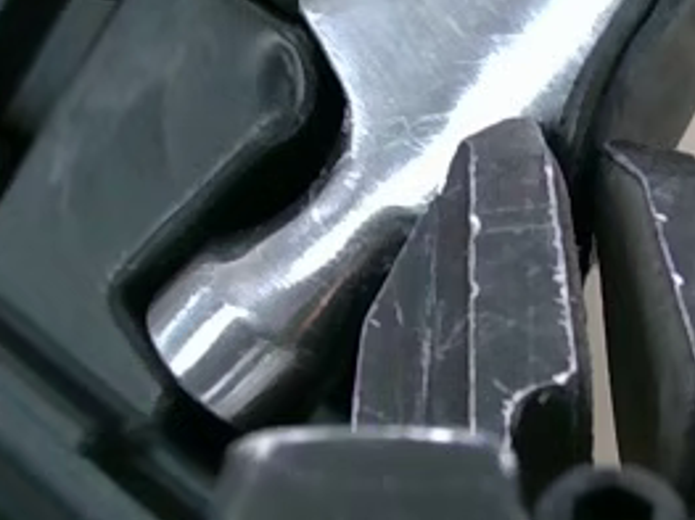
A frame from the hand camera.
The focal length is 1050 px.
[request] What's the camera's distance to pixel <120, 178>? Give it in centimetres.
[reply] It's 11.1 centimetres away.
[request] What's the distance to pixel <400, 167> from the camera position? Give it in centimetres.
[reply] Pixel <400, 167> sits about 10.1 centimetres away.
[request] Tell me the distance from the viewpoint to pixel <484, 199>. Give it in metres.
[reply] 0.077 metres or so.
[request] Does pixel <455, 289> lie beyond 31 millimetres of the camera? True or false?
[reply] True.
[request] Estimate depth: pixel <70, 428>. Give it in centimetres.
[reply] I'd estimate 10.7 centimetres.
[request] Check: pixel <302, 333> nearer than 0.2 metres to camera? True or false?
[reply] True.
